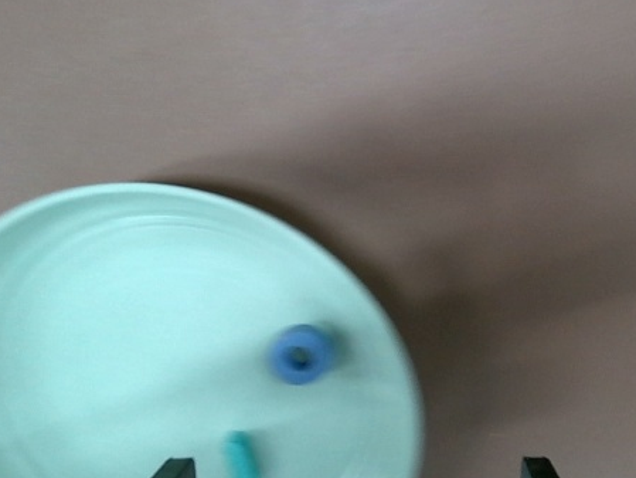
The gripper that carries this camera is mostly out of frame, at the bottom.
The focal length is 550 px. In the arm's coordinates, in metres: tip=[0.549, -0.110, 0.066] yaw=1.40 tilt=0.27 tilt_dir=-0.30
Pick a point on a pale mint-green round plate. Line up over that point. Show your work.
Pale mint-green round plate: pixel (112, 315)
Spot straight below the gripper: (373, 368)
Gap right in the image ≈ -0.107 m
Gap up in the image ≈ 0.019 m
Image right, in the arm's axes = (cos(yaw), sin(yaw)) = (cos(1.40), sin(1.40)) = (0.170, 0.985)
Image up, in the arm's axes = (-sin(yaw), cos(yaw)) = (-0.985, 0.170)
Move = gap right × image right + gap up × image up = -0.107 × (0.170, 0.985) + 0.019 × (-0.985, 0.170) = (-0.037, -0.102) m
New position = tip + move = (0.549, -0.110) + (-0.037, -0.102) = (0.512, -0.212) m
Length of the move = √((-0.037)² + (-0.102)²) = 0.109 m
Lined up already (within 0.02 m)? 0.109 ≥ 0.02, so no
